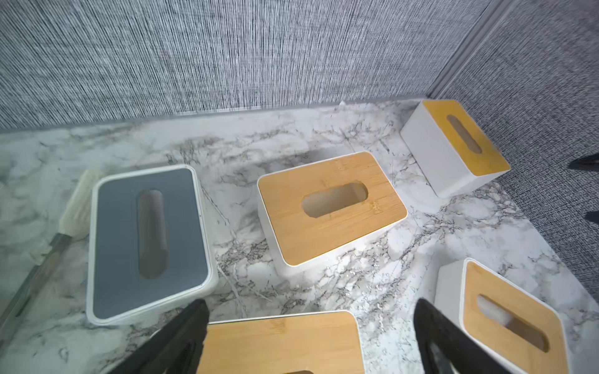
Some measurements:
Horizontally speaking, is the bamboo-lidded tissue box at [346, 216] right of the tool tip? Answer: Yes
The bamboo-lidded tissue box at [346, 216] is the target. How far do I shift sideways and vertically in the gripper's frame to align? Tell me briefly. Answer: You'd move 2.2 inches to the right and 2.9 inches down.
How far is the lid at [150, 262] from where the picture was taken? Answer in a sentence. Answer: The z-distance from the camera to the lid at [150, 262] is 9.9 inches.
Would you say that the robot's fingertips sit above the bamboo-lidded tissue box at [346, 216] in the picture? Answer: No.
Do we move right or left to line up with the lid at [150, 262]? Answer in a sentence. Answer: In the photo, the lid at [150, 262] is found to the left of the gripper.
